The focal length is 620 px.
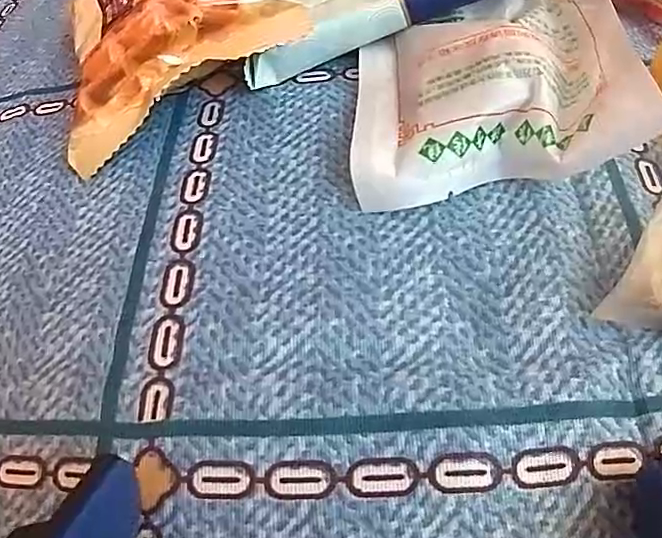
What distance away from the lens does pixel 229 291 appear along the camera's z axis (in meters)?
0.142

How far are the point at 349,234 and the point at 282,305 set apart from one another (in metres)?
0.026

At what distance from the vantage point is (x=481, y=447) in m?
0.113

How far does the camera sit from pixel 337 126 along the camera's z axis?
0.571 ft

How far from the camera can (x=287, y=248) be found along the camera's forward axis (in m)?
0.149

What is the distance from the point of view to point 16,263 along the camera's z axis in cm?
15.4

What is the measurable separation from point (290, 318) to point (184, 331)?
24 millimetres

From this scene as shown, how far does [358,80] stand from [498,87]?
0.054 metres

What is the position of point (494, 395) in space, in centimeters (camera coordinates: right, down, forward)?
(3.3, 2.5, 11.9)

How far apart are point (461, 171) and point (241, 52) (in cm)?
6.8

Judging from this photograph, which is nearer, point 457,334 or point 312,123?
point 457,334

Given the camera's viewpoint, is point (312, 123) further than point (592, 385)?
Yes

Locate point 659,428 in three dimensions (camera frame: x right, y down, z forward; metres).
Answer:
(0.067, 0.033, 0.111)

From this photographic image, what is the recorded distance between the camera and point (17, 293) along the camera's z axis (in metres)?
0.147

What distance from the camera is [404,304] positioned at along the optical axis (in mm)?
136

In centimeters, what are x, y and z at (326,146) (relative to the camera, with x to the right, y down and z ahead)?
(-0.1, -3.4, 17.0)

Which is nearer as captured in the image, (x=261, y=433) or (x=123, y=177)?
(x=261, y=433)

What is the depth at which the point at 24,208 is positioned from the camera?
167 millimetres

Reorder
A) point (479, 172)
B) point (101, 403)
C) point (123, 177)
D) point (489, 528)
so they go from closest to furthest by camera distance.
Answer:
point (489, 528)
point (101, 403)
point (479, 172)
point (123, 177)

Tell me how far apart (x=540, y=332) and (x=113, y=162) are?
0.130m

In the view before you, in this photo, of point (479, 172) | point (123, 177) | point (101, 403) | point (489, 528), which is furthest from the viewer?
point (123, 177)

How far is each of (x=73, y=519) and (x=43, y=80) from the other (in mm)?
180

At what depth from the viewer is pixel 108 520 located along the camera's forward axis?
0.096m
